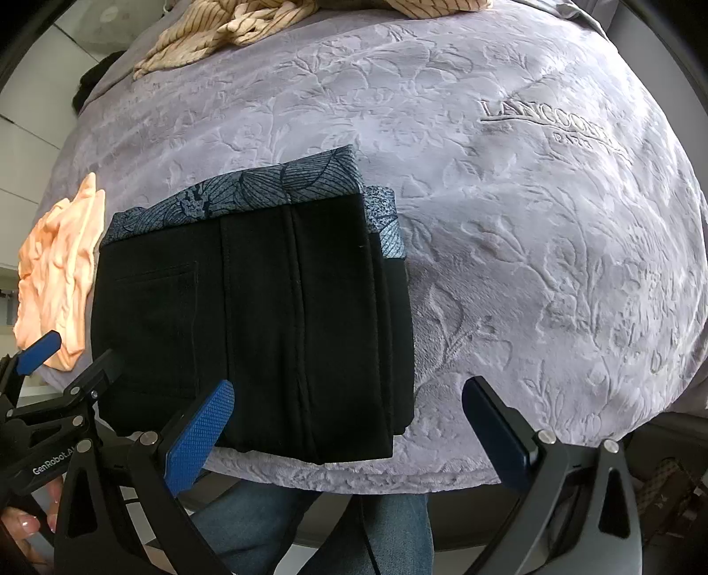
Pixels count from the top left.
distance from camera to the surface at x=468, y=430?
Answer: About 18.9 cm.
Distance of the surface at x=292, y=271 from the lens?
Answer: About 16.7 cm.
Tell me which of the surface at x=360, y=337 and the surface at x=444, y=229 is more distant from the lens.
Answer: The surface at x=444, y=229.
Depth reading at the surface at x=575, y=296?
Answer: About 16.6 cm.
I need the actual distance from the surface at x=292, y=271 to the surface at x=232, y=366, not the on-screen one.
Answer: About 7.6 cm.
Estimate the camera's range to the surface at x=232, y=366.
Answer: About 16.7 cm.
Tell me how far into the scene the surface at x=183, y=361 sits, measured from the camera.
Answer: About 17.4 cm.
